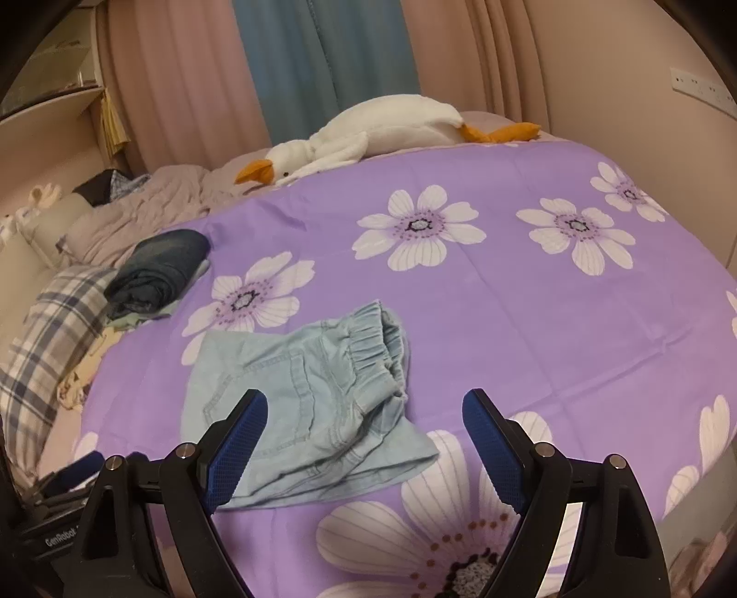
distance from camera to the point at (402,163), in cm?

roughly 59.2 cm

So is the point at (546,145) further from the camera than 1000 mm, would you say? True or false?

false

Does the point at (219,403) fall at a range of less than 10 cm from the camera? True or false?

false

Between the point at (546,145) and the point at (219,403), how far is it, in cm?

roughly 91.8 cm

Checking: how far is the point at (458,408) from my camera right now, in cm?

roughly 22.7 cm

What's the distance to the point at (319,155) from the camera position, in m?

roughly 0.753 m

